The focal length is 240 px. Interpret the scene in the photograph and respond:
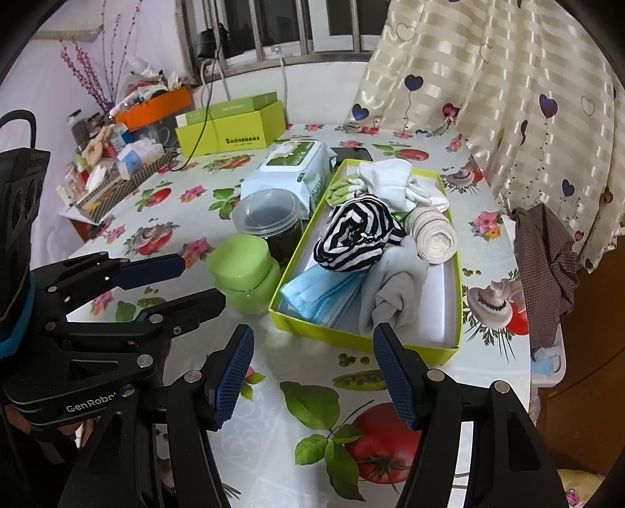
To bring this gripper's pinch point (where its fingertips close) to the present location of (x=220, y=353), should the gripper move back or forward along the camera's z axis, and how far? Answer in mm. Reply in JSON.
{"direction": "back", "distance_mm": 39}

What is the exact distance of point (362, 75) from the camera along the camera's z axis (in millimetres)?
457

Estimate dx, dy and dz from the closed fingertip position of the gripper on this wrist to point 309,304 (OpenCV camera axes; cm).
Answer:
(-0.3, -0.6, 6.0)

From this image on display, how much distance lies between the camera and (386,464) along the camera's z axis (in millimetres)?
123

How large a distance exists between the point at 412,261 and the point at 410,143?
453 mm

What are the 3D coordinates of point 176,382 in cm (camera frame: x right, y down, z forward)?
(-4.8, 4.2, 6.9)

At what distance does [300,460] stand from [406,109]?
66.7cm

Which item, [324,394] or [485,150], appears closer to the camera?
[324,394]

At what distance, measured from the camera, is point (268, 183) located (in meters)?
0.279

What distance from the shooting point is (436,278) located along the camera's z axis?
0.737 ft

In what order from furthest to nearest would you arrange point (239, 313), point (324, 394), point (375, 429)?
point (239, 313)
point (324, 394)
point (375, 429)

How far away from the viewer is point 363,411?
0.154m

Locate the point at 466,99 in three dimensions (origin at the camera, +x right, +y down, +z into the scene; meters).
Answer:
(0.357, -0.384, 0.369)

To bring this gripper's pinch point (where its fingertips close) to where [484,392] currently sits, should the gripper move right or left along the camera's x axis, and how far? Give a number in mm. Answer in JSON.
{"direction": "right", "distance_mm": 63}

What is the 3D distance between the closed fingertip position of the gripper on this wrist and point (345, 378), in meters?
0.073

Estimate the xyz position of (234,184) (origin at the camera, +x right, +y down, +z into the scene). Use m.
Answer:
(-0.141, -0.147, 0.402)

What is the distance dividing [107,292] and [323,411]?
329 mm

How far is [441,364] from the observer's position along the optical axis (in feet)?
0.545

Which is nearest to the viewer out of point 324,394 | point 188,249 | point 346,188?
point 324,394

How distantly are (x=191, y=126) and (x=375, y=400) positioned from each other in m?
0.672

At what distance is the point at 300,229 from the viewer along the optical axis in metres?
0.240

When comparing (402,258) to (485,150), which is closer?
(402,258)

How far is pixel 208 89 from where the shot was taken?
1.916ft

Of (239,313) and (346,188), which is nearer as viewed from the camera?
(239,313)

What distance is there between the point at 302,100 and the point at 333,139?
187 millimetres

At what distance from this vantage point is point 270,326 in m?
0.211

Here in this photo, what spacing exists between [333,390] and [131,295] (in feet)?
0.887
